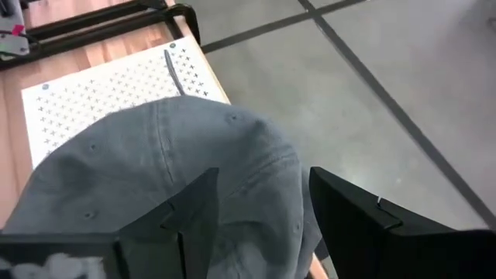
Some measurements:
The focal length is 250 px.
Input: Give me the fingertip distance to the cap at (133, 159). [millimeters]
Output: Distance is 97mm.
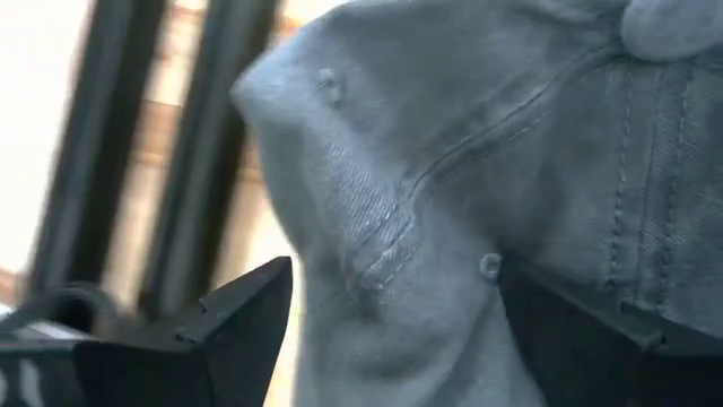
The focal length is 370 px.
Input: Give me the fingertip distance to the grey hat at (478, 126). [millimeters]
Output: Distance is 47mm.
